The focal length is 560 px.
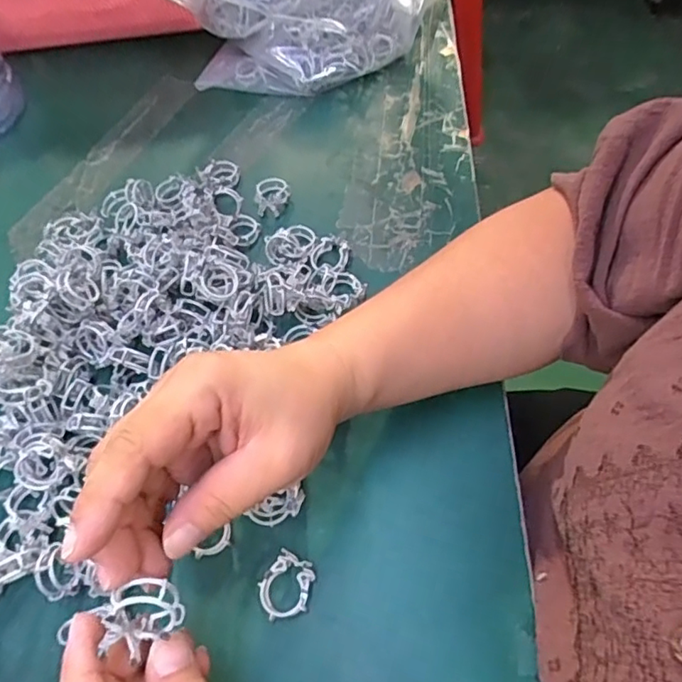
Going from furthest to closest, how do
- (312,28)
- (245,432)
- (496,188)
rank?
(496,188), (312,28), (245,432)

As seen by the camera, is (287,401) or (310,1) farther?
(310,1)

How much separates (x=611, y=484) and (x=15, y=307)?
35.1cm

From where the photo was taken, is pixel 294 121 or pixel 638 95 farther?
pixel 638 95

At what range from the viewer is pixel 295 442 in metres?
0.226

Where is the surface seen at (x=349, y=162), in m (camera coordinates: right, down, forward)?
(0.007, -0.142, 0.442)

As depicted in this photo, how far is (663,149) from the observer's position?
0.271 metres

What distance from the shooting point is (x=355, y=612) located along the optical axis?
0.282 meters

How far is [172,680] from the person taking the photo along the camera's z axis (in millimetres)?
206

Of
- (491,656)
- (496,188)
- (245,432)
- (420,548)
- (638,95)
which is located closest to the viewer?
(245,432)

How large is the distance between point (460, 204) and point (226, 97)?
0.239 metres

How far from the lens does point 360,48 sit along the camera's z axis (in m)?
0.473

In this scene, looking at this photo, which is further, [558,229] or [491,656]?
[558,229]

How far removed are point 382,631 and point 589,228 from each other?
224 millimetres

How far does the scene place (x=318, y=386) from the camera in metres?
0.239

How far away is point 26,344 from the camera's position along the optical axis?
346 mm

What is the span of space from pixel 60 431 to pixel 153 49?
392 mm

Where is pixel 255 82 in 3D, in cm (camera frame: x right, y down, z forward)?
(-7.5, -22.8, 49.0)

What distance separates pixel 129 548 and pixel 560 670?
0.183 metres

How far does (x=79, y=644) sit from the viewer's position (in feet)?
0.652

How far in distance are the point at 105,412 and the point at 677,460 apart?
293 mm

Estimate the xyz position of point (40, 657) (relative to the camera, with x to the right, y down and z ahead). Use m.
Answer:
(-0.158, 0.166, 0.292)

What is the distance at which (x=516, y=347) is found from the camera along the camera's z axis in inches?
11.97
